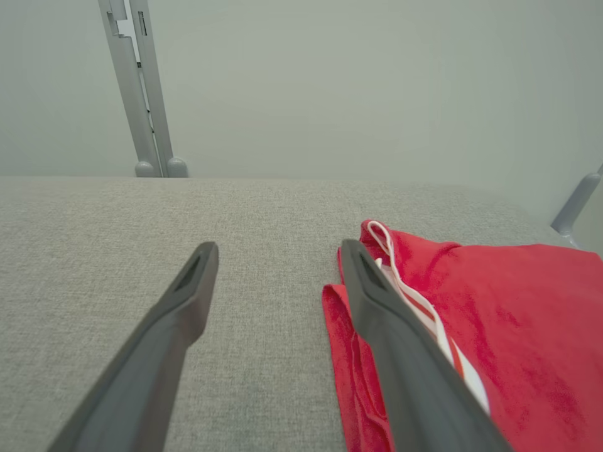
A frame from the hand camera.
Q: Any garment in view? True or false?
A: True
Q: Point to a slanted rail. Don't guess: give NOT_FOUND if it isn't shown.
A: column 588, row 189
